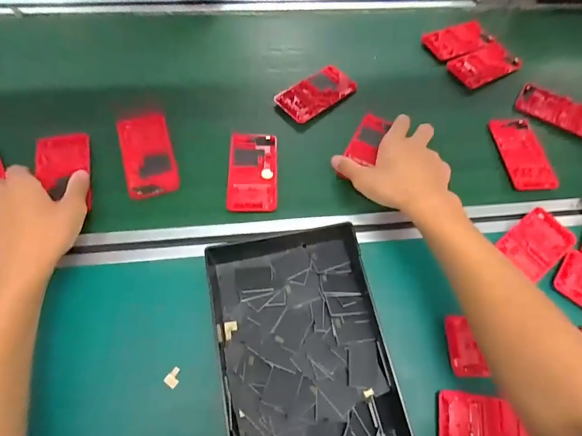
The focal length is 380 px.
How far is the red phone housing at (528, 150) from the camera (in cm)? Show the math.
Edge pixels: (508, 119), (538, 190)
True size: about 11.0 cm
Apparent size = sqrt((538 - 508)^2 + (190 - 119)^2) = 77 px
Distance from the camera = focal length * true size / apparent size = 380 * 11.0 / 77 = 54.3 cm
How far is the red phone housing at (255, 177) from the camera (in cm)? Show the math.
Edge pixels: (252, 134), (251, 212)
True size: about 10.3 cm
Apparent size = sqrt((252 - 251)^2 + (212 - 134)^2) = 78 px
Distance from the camera = focal length * true size / apparent size = 380 * 10.3 / 78 = 50.2 cm
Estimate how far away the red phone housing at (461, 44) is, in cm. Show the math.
Edge pixels: (421, 39), (494, 37)
True size: about 12.3 cm
Apparent size = sqrt((494 - 421)^2 + (39 - 37)^2) = 73 px
Distance from the camera = focal length * true size / apparent size = 380 * 12.3 / 73 = 64.0 cm
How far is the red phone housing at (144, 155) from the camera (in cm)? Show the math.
Edge pixels: (137, 114), (156, 196)
True size: about 11.1 cm
Apparent size = sqrt((156 - 137)^2 + (196 - 114)^2) = 84 px
Distance from the camera = focal length * true size / apparent size = 380 * 11.1 / 84 = 50.2 cm
